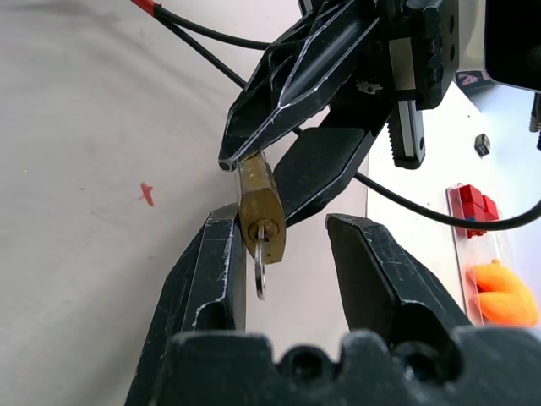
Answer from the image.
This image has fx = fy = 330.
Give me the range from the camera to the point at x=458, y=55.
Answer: 0.112 metres
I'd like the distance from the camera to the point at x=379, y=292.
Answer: 0.068 metres
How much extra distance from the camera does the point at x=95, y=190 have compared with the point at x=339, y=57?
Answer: 0.088 metres
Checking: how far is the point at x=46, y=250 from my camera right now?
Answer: 0.160 metres
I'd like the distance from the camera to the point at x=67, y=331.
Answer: 0.156 metres
